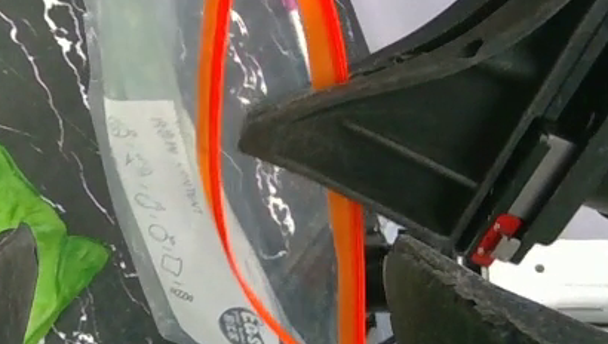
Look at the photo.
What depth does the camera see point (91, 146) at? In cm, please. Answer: 40
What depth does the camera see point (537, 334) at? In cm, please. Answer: 9
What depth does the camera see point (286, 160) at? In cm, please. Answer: 22
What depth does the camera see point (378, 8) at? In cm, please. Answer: 77
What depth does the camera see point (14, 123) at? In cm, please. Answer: 35
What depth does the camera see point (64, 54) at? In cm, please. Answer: 39
